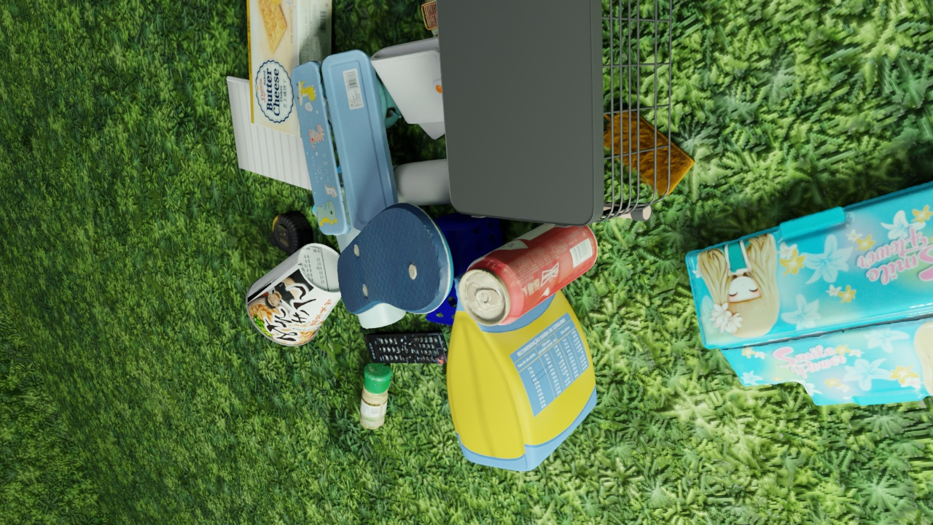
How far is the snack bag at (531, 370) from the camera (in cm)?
71.6
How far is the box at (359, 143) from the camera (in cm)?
79.3
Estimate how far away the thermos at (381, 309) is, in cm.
89.1
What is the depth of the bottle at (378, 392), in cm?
101.0
